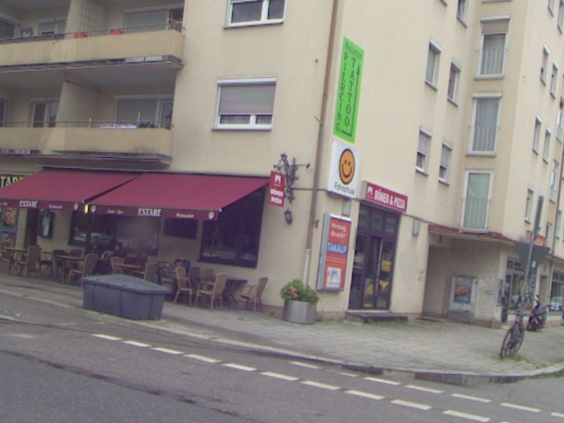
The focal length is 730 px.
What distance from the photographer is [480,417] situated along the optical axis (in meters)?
8.73

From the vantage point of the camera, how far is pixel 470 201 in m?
26.7

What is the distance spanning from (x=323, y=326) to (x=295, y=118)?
526cm

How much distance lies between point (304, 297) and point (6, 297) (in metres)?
6.75

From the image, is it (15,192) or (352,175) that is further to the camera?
(15,192)

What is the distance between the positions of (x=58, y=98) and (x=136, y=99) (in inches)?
148

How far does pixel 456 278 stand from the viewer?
2621cm

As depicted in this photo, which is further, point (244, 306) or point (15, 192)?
point (15, 192)

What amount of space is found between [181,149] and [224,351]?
941cm

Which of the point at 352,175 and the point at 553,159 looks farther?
the point at 553,159

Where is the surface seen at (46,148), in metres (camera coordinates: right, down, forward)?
(-7.43, -1.90, 23.50)

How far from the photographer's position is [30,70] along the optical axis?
24.2 metres

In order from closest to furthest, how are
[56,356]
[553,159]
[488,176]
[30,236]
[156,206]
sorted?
[56,356] → [156,206] → [30,236] → [488,176] → [553,159]

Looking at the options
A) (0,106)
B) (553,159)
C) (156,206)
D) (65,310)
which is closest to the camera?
(65,310)

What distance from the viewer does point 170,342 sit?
41.8 feet

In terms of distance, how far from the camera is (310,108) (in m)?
18.9

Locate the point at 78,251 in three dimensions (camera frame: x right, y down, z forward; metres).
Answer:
(-6.19, 1.19, 22.48)

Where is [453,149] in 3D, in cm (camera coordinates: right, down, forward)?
(609, -211, 2604)

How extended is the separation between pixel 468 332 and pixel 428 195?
4725 mm

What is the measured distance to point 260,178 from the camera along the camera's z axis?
19.2 meters

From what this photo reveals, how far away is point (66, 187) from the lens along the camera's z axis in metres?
21.5

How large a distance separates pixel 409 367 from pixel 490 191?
14769 mm

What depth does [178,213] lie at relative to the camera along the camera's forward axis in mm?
17808
